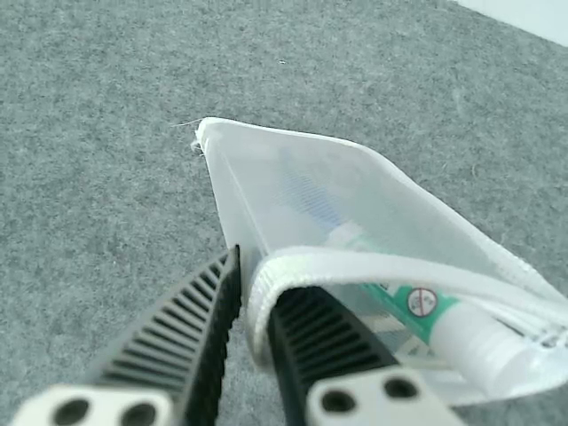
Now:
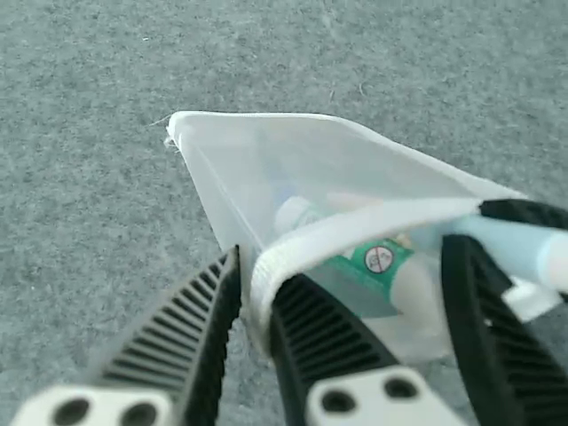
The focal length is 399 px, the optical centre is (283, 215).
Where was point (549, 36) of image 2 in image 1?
out of view
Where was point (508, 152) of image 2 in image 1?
out of view
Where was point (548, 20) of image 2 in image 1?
out of view
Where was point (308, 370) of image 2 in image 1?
on the gripper
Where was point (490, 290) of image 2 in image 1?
on the gripper
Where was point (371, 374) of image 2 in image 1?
on the gripper
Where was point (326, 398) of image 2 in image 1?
on the gripper
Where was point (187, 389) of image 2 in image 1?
on the gripper
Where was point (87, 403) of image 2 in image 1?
on the gripper
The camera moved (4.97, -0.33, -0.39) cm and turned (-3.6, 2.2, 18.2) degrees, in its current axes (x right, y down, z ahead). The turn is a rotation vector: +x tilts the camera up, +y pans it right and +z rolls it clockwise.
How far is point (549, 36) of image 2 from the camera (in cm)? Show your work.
Match in image 1: out of view, so can't triangulate
Estimated depth ≈ 32.1 cm
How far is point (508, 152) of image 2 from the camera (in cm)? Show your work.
Match in image 1: out of view, so can't triangulate
Estimated depth ≈ 29.0 cm
